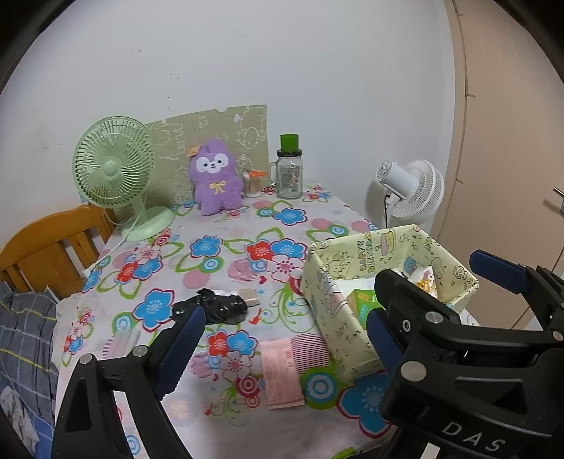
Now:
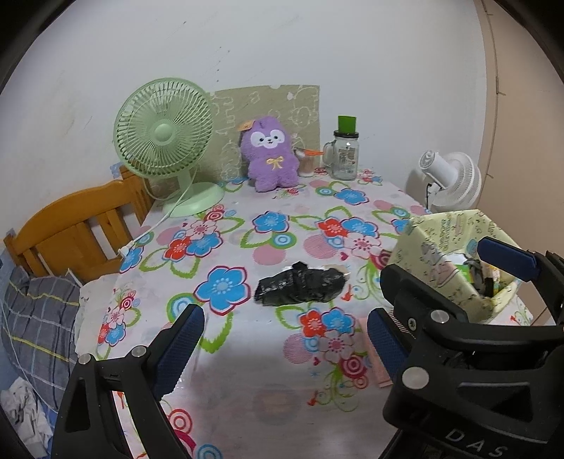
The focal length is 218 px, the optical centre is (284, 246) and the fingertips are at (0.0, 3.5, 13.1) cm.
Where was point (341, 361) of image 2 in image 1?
[237, 379]
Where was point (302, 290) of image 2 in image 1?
[208, 314]
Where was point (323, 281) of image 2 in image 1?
[220, 307]
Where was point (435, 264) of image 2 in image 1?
[326, 294]
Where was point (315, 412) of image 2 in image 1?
[209, 421]
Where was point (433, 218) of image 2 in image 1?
[343, 241]
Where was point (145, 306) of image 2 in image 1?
[97, 322]
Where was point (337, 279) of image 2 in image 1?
[234, 305]
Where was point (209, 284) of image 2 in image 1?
[145, 305]
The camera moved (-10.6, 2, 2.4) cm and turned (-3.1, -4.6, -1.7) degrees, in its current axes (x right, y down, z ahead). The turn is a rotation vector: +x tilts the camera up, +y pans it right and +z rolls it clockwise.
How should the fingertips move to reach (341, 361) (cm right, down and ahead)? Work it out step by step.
Same point in image 1: (237, 379)
Lens distortion: too large to triangulate
Depth by eye ~ 21.1 cm
Right of the camera ~ 6.3 cm
Down from the camera ~ 12.6 cm
From the fingertips = (right, down, depth) - fingertips = (6.3, 12.6, 21.1) - (0.0, 3.5, 13.1) = (6.3, 9.1, 8.0) cm
Between the fingers? no
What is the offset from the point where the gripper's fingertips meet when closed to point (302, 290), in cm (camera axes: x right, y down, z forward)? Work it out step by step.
Same point in image 1: (208, 314)
Lens distortion: too large to triangulate
Depth by eye ~ 26.0 cm
Right of the camera = (x - centre x) * depth / focal length = (302 - 284) * 26.0 / 218 = 2.1 cm
Down from the camera = (y - centre y) * depth / focal length = (290 - 246) * 26.0 / 218 = 5.2 cm
From the fingertips = (right, down, depth) - fingertips = (2.1, 5.2, 26.0) - (0.0, 3.5, 13.1) = (2.1, 1.7, 12.9) cm
Between the fingers? no
